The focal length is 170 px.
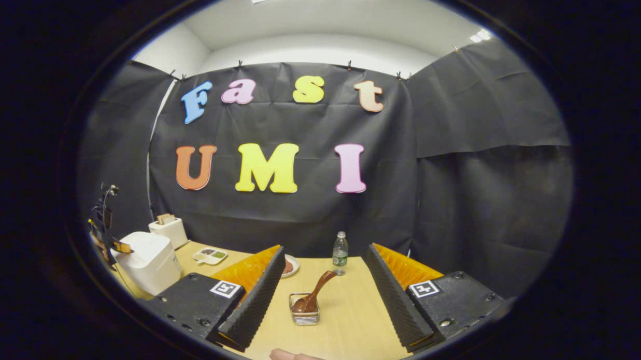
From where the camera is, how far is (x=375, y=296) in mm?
420

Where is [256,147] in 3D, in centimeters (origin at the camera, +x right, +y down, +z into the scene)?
(-36.2, -20.7, 87.7)

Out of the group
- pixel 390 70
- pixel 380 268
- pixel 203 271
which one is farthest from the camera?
pixel 390 70

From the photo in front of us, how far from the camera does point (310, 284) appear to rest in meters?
0.52

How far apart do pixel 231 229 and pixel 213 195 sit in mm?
247

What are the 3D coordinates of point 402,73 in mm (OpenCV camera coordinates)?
(707, -1067, 1029)

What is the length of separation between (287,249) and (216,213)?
477 millimetres

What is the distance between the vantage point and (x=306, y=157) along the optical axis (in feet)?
3.00

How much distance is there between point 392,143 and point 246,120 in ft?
2.94

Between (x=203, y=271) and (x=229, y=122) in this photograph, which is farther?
(x=229, y=122)

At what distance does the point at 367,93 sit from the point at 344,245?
1.03m

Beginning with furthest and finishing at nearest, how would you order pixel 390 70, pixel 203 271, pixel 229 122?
pixel 390 70 > pixel 229 122 > pixel 203 271

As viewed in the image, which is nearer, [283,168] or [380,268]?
[380,268]

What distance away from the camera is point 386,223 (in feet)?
3.05

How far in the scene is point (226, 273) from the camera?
81mm

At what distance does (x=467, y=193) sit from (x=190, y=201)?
59.52 inches

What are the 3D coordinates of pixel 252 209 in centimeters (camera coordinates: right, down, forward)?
(-37.7, 18.4, 85.1)

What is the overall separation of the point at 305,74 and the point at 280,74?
0.544 feet

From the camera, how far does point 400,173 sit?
36.92 inches

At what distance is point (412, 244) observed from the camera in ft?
2.94

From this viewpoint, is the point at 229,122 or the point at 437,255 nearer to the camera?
the point at 437,255

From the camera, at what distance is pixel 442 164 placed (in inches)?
29.34

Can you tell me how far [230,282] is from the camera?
72mm
